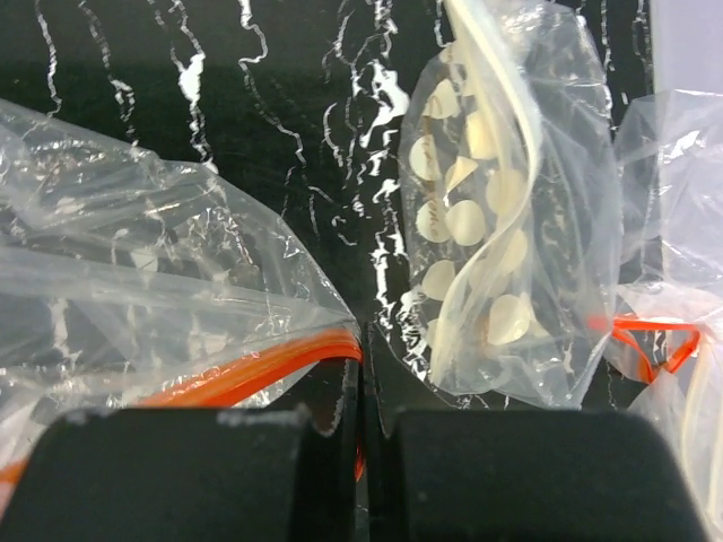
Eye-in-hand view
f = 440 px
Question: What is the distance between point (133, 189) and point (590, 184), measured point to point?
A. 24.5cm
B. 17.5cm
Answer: A. 24.5cm

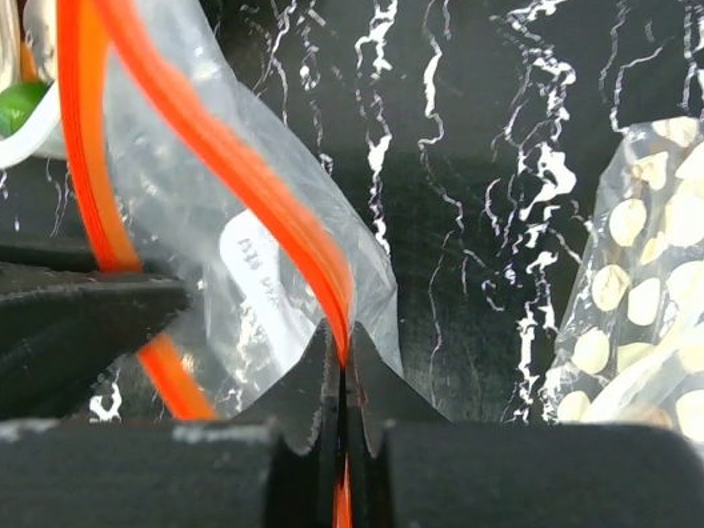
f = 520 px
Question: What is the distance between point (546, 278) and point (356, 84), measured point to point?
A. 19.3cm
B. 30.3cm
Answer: A. 19.3cm

